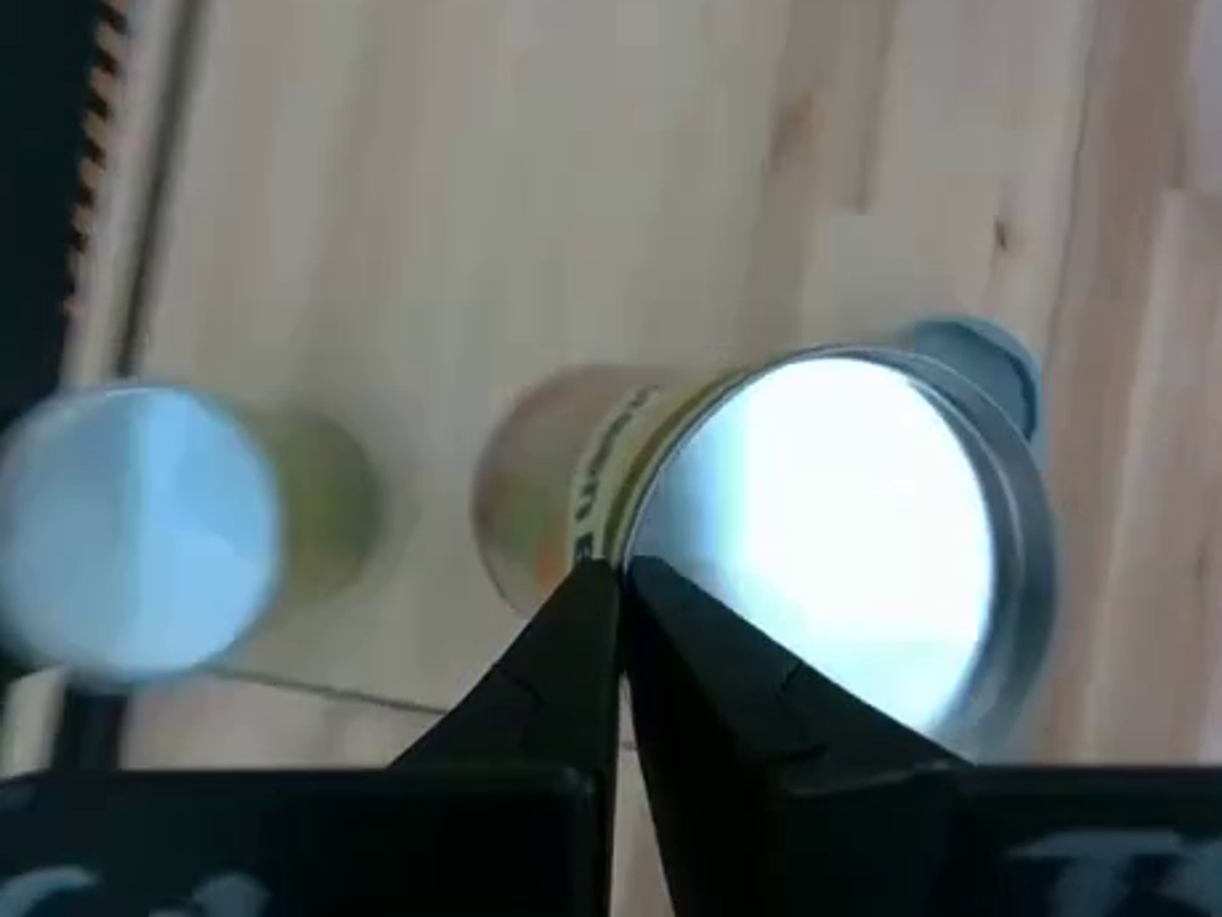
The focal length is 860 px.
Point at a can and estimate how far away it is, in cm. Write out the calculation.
Pixel: (174, 506)
Opposite edges: (171, 386), (171, 676)
Apparent size = 676 - 386 = 290 px
Physical size: about 6.2 cm
Depth = focal length * physical size / apparent size = 860 * 6.2 / 290 = 18.4 cm
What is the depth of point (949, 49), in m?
0.330
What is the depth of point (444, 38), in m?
0.316
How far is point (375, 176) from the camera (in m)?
0.312
